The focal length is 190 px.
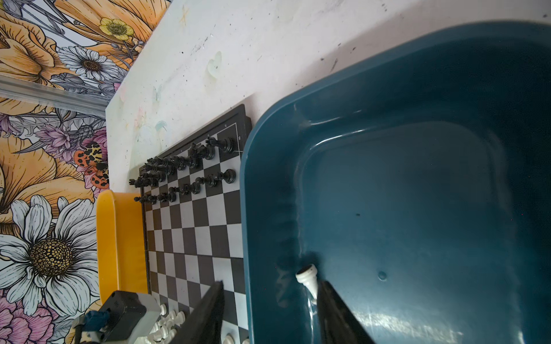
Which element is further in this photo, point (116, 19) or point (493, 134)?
point (116, 19)

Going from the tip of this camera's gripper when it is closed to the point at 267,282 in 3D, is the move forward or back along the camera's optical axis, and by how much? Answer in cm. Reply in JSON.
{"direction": "forward", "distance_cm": 6.3}

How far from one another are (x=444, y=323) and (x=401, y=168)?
9.8 centimetres

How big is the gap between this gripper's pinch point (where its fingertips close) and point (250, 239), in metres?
0.06

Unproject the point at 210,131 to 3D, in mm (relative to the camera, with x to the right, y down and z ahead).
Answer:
(-78, -62, 253)

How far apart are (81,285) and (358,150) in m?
0.85

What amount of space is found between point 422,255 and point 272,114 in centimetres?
13.7

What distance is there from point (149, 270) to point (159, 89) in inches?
13.40

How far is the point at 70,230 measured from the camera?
23.39 inches

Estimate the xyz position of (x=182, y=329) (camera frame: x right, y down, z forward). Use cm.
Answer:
(-2.9, 4.6, 6.4)

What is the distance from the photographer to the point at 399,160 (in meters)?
0.14

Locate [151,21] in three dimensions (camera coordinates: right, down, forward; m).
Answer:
(-0.264, -0.337, 0.432)

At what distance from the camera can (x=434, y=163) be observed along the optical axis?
4.99 inches

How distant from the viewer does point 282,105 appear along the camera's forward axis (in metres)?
0.12

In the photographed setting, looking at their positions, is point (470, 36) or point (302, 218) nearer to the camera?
point (470, 36)

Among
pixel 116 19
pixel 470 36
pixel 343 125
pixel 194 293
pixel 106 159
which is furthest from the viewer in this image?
pixel 106 159

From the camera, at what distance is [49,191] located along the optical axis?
0.57 m

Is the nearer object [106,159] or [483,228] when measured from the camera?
[483,228]

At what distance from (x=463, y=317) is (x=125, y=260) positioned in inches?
18.48

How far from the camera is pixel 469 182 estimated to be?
11.7 centimetres

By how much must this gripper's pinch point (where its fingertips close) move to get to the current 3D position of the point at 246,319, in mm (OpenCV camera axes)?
(-25, 92, 119)

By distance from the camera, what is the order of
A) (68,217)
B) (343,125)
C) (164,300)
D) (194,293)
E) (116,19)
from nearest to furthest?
(343,125) → (194,293) → (164,300) → (116,19) → (68,217)

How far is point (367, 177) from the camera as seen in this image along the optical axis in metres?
0.15

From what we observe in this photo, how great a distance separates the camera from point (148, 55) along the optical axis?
0.42 meters

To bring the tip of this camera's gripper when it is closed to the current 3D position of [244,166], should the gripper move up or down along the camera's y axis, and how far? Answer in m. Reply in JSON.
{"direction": "up", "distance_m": 0.061}

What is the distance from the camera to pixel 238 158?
0.721ft

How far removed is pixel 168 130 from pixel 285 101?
1.069ft
